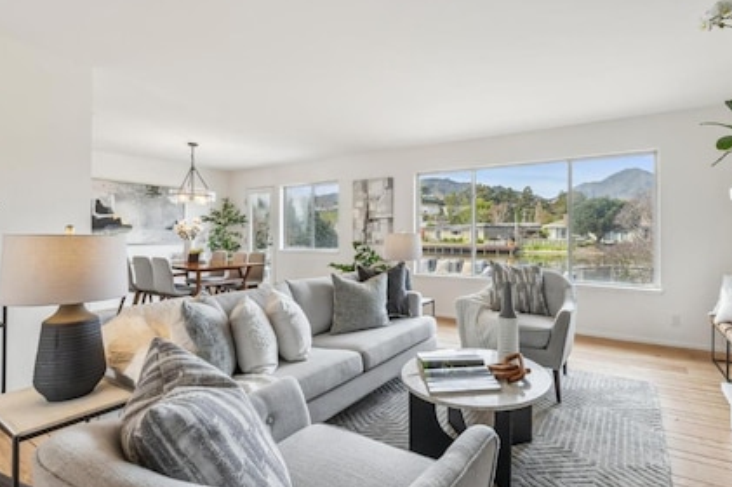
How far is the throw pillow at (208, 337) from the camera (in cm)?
207.8
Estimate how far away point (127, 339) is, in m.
1.950
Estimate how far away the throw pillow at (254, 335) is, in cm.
222.1
